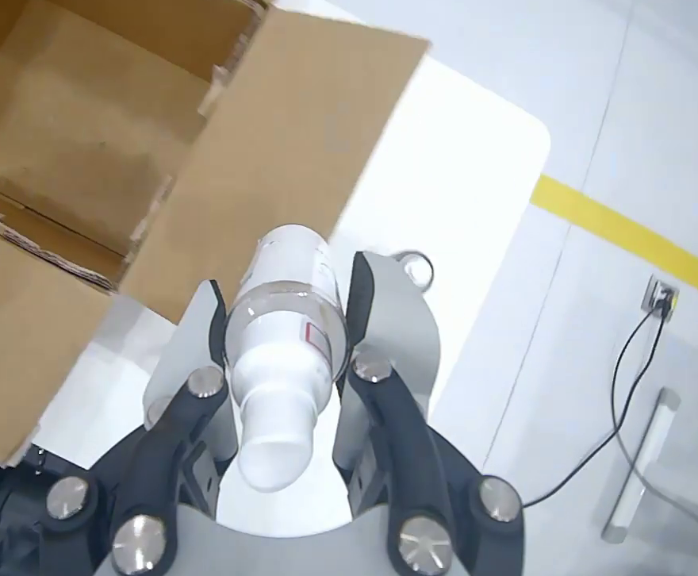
### The spot at column 563, row 311 and the spot at column 105, row 59: which of them is farther from the lens? Reply in plain English.
Measured from the camera, the farther of the spot at column 563, row 311 and the spot at column 105, row 59 is the spot at column 563, row 311.

### By what amount is the spot at column 634, row 354 deeper than the spot at column 440, row 480 (m)? Reply in plain English.
In this image, the spot at column 634, row 354 is behind the spot at column 440, row 480 by roughly 1.15 m.

### Estimate how far from the lens the spot at column 636, row 380 is. Measure in m. Reply in plain English.
From the lens, the spot at column 636, row 380 is about 1.22 m away.

### Camera-to-spot at column 696, row 399 range (m)? Reply in plain English.
Looking through the camera, the spot at column 696, row 399 is about 1.28 m away.

### What's the camera depth reading for the spot at column 687, row 199 (m)? Reply in plain English.
The spot at column 687, row 199 appears at a camera distance of 1.34 m.

